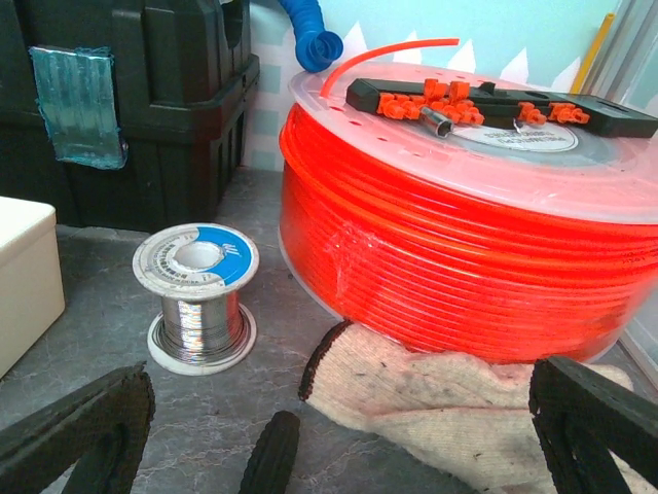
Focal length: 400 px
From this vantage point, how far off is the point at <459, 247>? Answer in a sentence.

From the look of it, the point at <459, 247> is 8.1 inches from the camera.

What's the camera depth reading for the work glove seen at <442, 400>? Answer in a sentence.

The work glove seen at <442, 400> sits 8.4 inches from the camera.

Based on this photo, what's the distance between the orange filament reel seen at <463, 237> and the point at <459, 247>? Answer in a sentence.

distance from the orange filament reel seen at <463, 237> to the point at <459, 247> is roughly 0.2 inches

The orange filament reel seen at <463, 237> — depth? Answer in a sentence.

The distance from the camera to the orange filament reel seen at <463, 237> is 8.0 inches.

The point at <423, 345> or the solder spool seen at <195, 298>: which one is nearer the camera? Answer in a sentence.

The nearer to the camera, of the point at <423, 345> and the solder spool seen at <195, 298>, is the solder spool seen at <195, 298>.

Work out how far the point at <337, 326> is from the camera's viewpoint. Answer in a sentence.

Measured from the camera, the point at <337, 326> is 9.8 inches away.

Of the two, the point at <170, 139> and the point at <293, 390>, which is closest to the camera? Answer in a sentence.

Between the point at <170, 139> and the point at <293, 390>, the one that comes first in depth is the point at <293, 390>.

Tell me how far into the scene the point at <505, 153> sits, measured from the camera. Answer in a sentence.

The point at <505, 153> appears at a camera distance of 9.6 inches.

